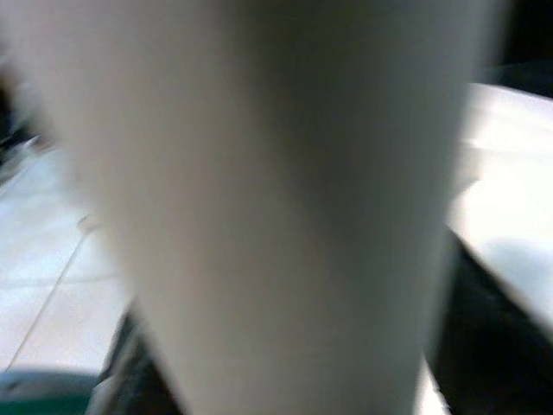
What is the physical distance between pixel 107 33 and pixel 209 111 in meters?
0.01

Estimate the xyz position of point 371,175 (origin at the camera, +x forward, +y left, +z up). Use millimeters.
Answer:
(47, -13, 4)

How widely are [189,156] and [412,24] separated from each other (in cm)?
3.1

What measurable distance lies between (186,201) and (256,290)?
1.7cm

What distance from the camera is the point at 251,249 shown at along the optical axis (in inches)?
2.00

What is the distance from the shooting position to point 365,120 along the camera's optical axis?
0.143 feet

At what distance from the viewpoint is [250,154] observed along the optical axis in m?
0.04

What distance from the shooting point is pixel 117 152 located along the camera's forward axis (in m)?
0.05

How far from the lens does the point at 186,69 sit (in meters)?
0.04

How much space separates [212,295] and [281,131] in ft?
0.10

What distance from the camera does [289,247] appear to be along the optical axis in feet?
0.16

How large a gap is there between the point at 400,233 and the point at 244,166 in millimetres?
25

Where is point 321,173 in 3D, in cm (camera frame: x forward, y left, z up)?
(4.6, -0.6, 0.4)

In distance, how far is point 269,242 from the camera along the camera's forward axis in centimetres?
5.0

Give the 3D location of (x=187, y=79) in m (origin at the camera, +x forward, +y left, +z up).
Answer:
(0.042, 0.011, 0.015)

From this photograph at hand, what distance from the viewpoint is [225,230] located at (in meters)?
0.05

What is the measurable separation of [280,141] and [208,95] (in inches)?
0.41

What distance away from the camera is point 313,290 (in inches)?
2.08
